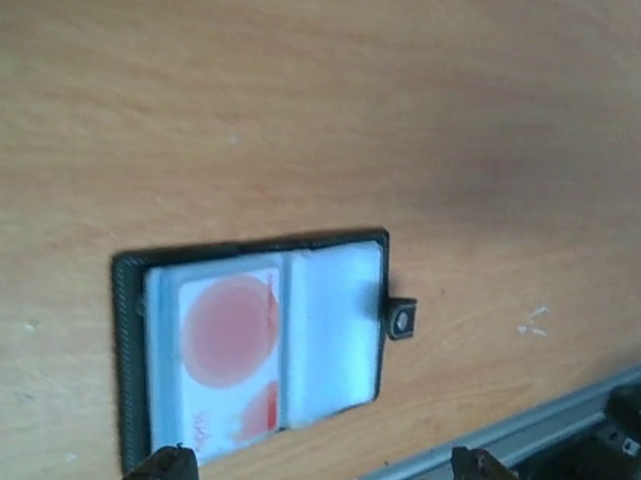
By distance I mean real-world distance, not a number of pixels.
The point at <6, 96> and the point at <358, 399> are 0.230 m apart.
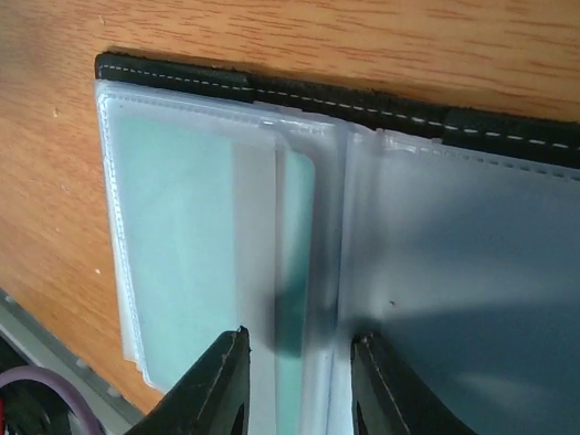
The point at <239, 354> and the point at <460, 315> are 0.042 m apart.
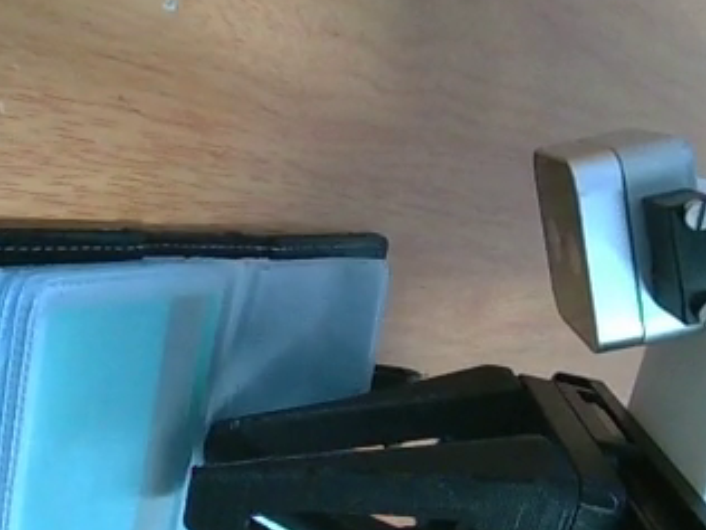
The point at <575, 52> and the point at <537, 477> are 0.217 m apart.
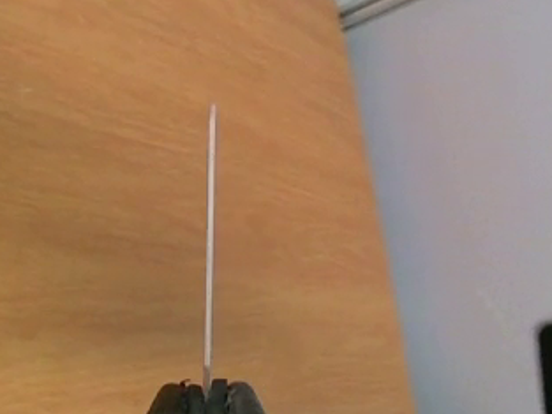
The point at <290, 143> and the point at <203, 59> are 0.144 m apart.
